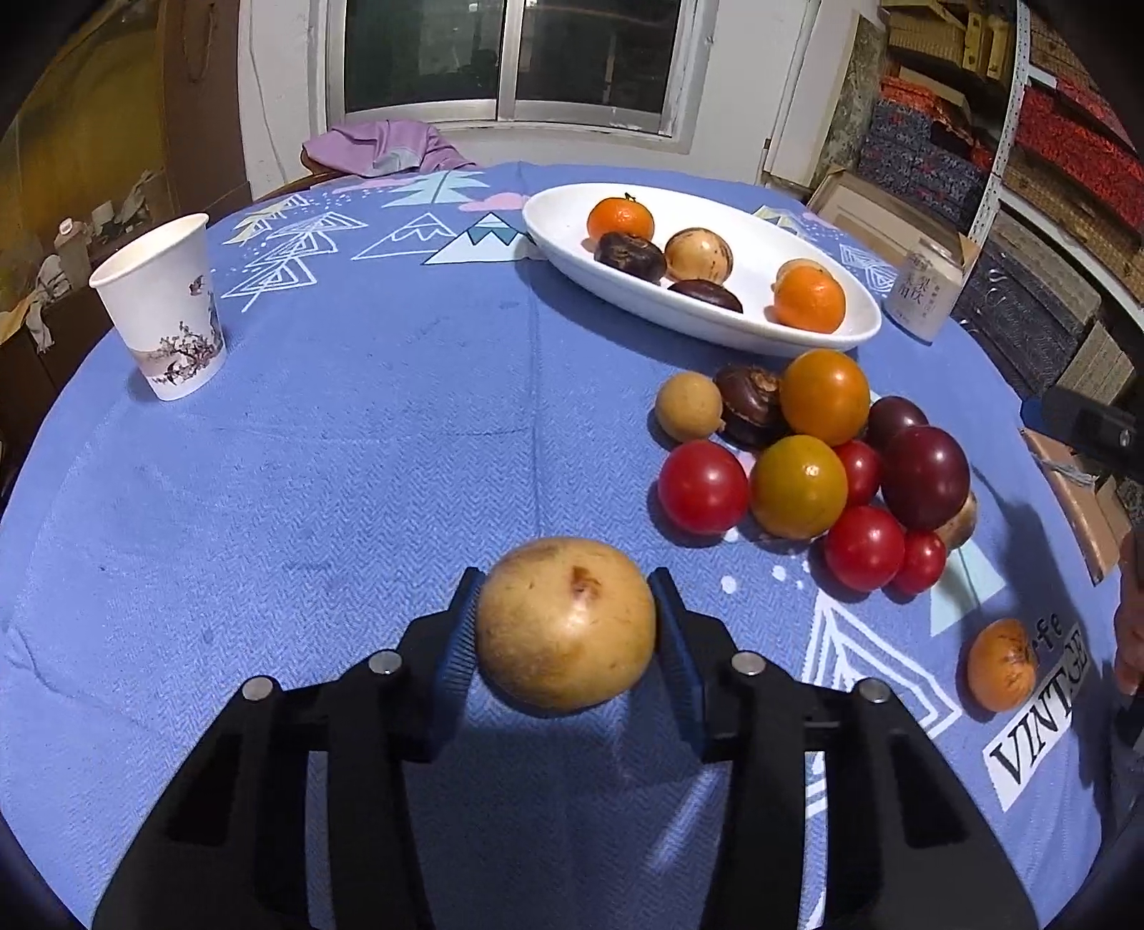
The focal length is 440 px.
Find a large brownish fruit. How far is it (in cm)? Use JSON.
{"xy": [565, 612], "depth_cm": 8.9}
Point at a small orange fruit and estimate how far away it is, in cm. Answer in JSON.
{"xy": [617, 214], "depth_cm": 24.9}
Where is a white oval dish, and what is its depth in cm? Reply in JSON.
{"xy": [558, 211], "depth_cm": 28.6}
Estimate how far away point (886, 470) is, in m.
0.135
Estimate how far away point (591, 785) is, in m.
0.093
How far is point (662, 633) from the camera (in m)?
0.096
